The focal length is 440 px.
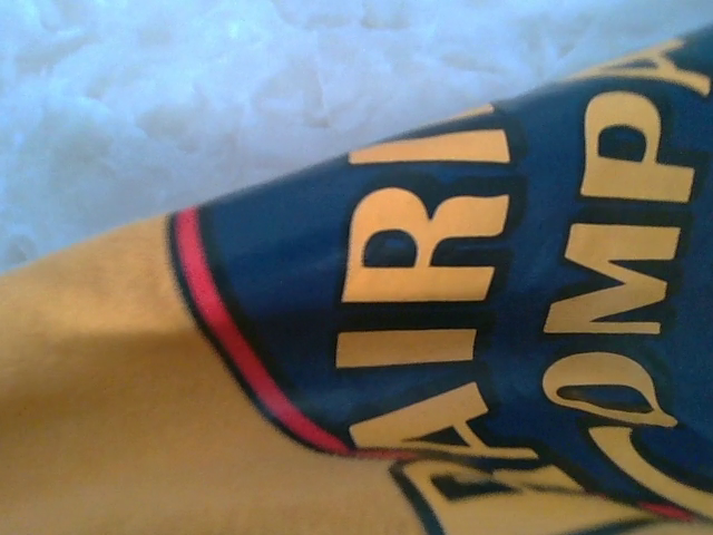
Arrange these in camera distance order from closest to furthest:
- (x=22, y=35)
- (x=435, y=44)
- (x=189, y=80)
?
(x=435, y=44)
(x=189, y=80)
(x=22, y=35)

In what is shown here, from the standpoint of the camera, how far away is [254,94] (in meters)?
0.176

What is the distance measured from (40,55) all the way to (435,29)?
0.186 meters

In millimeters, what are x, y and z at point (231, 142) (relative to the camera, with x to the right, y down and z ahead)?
(-50, -52, 174)

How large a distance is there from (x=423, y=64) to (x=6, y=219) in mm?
192

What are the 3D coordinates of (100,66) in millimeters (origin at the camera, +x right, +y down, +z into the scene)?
(-116, -94, 197)

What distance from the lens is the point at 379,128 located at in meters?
0.161

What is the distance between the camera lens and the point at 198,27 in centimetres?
18.8

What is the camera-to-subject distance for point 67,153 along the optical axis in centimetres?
19.3

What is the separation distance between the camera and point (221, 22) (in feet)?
0.609

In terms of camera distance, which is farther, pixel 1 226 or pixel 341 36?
pixel 1 226

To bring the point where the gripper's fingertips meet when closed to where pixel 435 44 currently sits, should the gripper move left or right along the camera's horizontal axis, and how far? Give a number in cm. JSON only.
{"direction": "right", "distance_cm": 2.8}

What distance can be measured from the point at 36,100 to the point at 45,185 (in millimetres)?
44

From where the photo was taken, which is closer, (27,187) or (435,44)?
(435,44)

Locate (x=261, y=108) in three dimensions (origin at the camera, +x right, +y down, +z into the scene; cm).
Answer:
(-3.8, -6.5, 17.4)

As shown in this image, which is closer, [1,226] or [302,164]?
[302,164]

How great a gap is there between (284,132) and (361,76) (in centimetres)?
3.6

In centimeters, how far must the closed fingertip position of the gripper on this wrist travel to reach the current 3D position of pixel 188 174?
13.1

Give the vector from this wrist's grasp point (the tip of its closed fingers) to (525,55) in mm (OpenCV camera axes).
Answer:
(59, -112, 60)

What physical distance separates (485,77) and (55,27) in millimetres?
203

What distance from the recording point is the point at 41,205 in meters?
0.191

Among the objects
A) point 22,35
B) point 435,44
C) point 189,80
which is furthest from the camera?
point 22,35

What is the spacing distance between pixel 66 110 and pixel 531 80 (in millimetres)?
198

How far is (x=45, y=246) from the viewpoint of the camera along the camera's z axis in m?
0.185

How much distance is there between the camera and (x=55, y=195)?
190 millimetres

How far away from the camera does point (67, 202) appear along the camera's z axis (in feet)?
0.617
